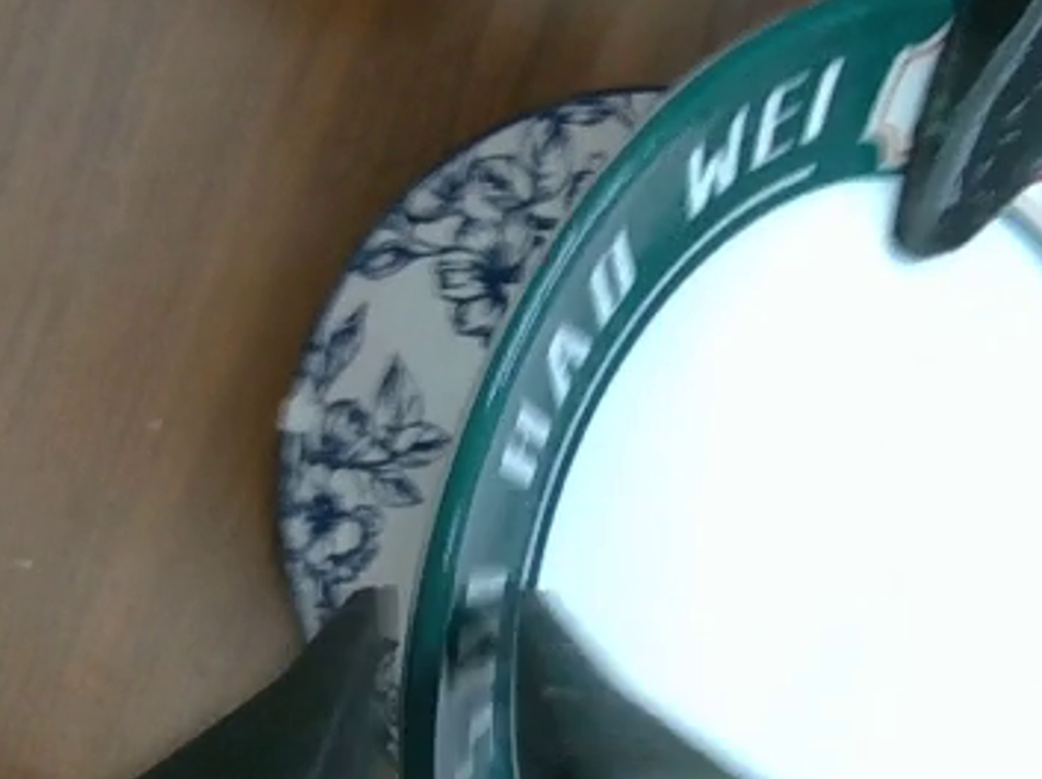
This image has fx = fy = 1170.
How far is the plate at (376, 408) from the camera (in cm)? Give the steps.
Actual span ≈ 14.1 cm
Edges: (295, 603), (535, 109)
Span in the image = √((535 - 295)² + (603 - 109)²) = 549 px
Depth = focal length × actual span / span in the image = 1170 × 14.1 / 549 = 30.0 cm
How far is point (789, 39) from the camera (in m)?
0.15
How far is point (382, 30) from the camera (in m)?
0.31
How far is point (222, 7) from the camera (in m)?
0.29
